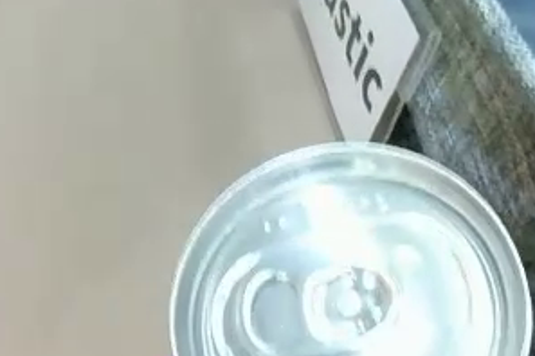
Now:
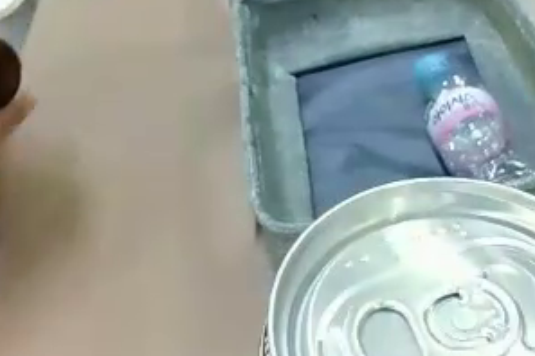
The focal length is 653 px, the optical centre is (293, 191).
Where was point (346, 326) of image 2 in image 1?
moved
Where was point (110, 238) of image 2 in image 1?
[52, 180]
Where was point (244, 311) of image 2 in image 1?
hidden
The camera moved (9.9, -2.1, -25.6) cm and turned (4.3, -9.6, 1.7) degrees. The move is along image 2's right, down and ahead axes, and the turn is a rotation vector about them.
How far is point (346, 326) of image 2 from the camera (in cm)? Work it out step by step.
Match in image 1: it moved, so can't triangulate
Depth ≈ 10.9 cm
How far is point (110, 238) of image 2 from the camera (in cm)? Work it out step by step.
Match in image 1: (52, 180)
Lens distortion: too large to triangulate
Depth ≈ 54.8 cm
